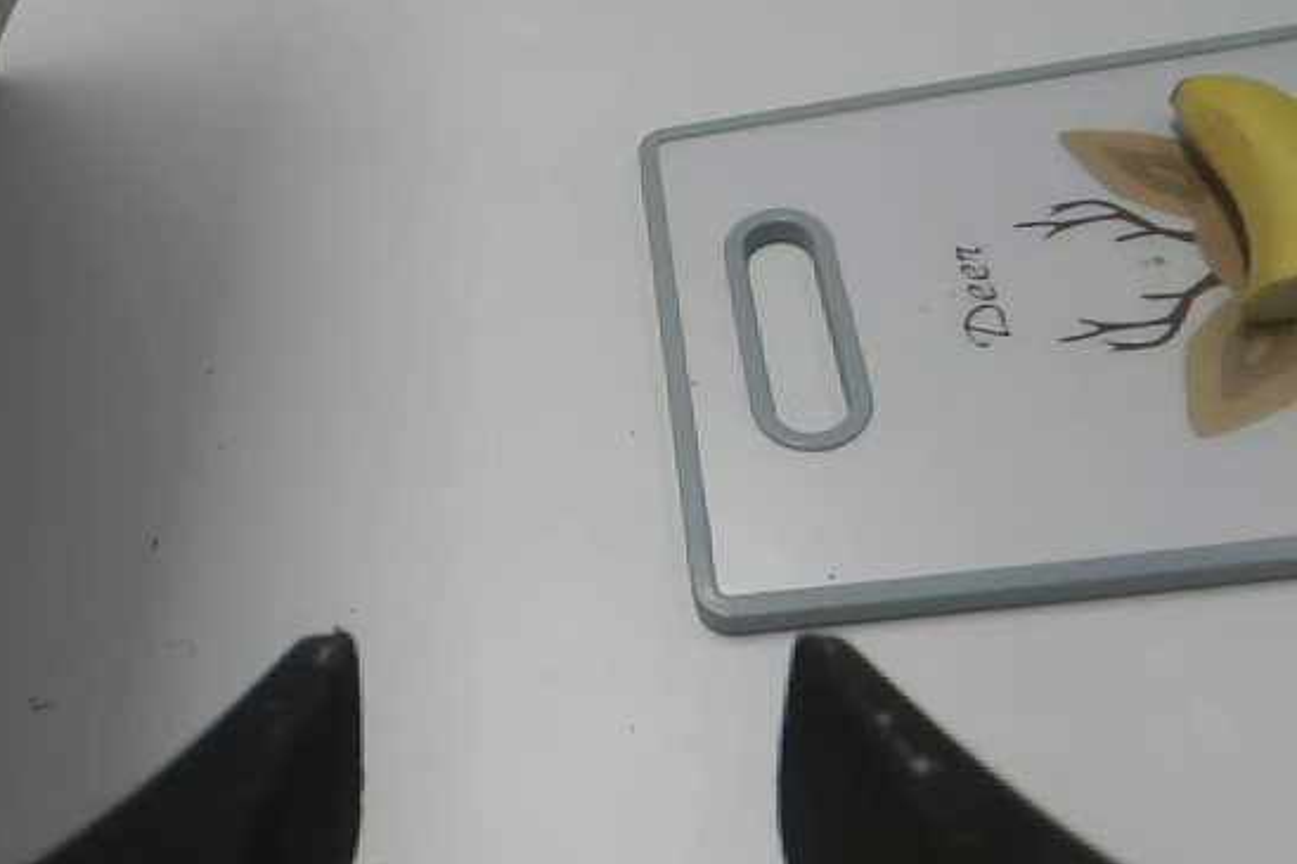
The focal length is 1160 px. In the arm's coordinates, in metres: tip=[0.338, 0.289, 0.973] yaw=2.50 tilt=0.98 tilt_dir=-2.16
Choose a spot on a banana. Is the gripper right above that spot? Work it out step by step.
Banana: pixel (1248, 162)
Going straight down, the gripper lands: below the picture
Gap right in the picture: about 0.218 m
Gap up in the picture: about 0.255 m
Picture right, in the arm's axes = (cos(yaw), sin(yaw)) = (cos(2.50), sin(2.50)) = (-0.801, 0.598)
Picture up, in the arm's axes = (-sin(yaw), cos(yaw)) = (-0.598, -0.801)
Move = gap right * picture right + gap up * picture up = 0.218 * (-0.801, 0.598) + 0.255 * (-0.598, -0.801) = (-0.327, -0.074) m
New position = tip + move = (0.338, 0.289) + (-0.327, -0.074) = (0.011, 0.215) m
Length of the move = sqrt((-0.327)^2 + (-0.074)^2) = 0.335 m
Lined up (within 0.02 m)? 0.335 >= 0.02, so no
